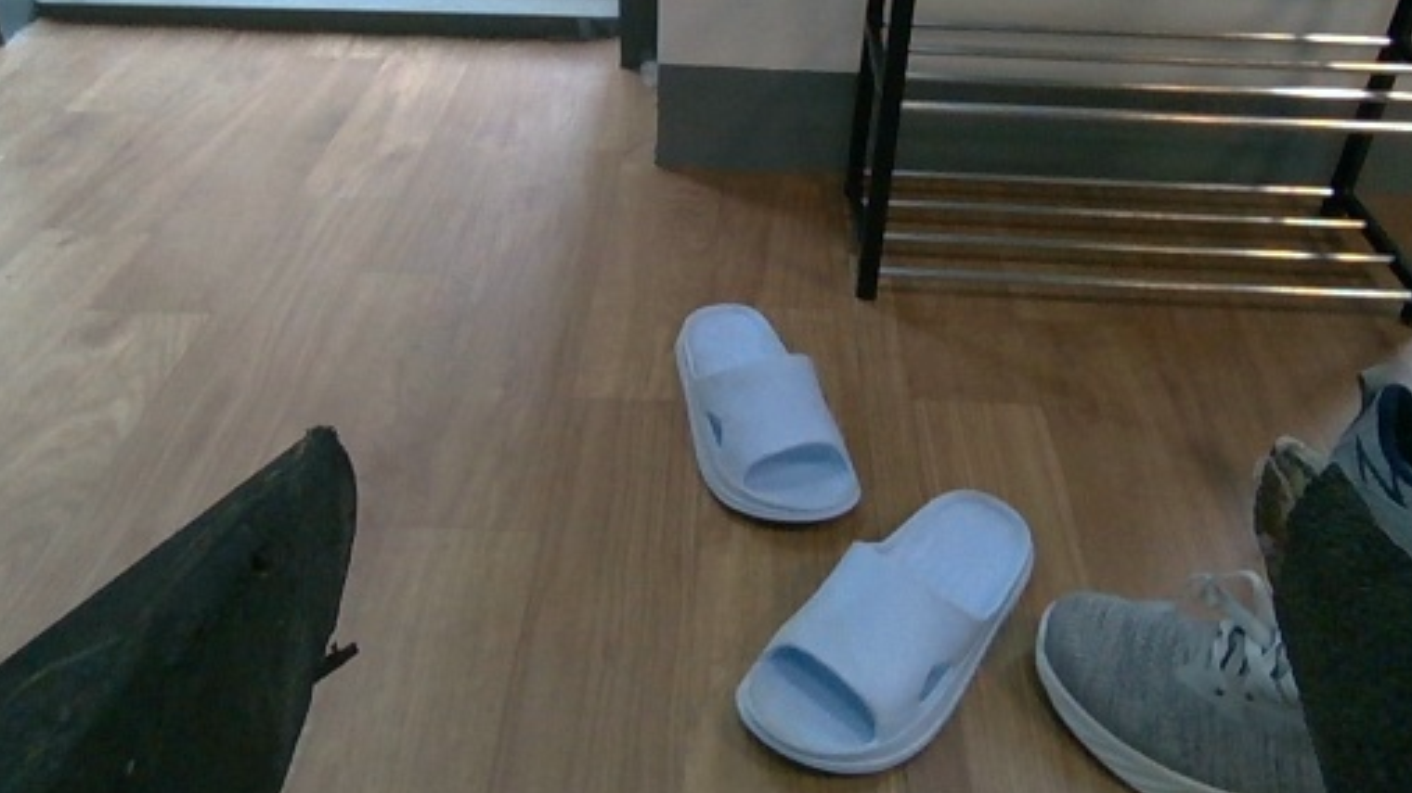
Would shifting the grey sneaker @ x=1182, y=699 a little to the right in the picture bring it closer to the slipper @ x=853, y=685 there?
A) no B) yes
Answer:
A
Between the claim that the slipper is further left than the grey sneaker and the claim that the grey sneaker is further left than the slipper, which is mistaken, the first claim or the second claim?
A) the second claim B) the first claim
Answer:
A
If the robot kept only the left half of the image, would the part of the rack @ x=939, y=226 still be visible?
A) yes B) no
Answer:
B
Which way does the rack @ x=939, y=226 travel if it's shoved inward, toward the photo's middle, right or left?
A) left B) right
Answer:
A
